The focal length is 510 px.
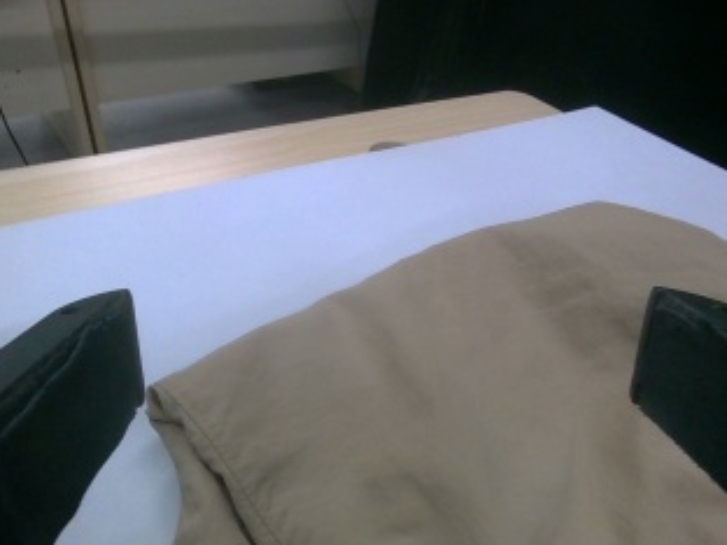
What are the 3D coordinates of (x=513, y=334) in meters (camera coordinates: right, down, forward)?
(0.068, 0.028, 0.234)

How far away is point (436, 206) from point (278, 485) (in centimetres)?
22.3

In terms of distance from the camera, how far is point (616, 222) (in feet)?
0.927

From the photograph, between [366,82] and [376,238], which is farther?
[366,82]

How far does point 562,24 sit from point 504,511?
3.679 ft

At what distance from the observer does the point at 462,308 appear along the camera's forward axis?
24.0cm

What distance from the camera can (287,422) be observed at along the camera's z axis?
0.193 meters

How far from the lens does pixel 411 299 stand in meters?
0.239

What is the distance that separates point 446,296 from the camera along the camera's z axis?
24.2cm

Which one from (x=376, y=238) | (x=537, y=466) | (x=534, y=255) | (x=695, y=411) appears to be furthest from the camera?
(x=376, y=238)

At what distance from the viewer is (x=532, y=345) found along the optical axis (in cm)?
23.1

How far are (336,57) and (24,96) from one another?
892mm

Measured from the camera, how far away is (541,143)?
0.452m

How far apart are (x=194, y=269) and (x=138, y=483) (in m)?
0.118

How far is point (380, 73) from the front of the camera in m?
1.447

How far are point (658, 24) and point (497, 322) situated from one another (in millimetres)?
916

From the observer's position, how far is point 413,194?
35.5cm

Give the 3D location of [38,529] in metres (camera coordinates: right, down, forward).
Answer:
(-0.042, 0.034, 0.063)

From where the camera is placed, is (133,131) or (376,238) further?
(133,131)

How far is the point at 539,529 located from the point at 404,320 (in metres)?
0.096

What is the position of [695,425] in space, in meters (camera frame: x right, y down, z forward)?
(0.052, 0.024, 0.082)

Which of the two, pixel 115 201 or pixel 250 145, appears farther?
pixel 250 145

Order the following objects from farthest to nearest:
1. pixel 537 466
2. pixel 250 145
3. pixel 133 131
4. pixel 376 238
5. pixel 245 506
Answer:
pixel 133 131, pixel 250 145, pixel 376 238, pixel 537 466, pixel 245 506
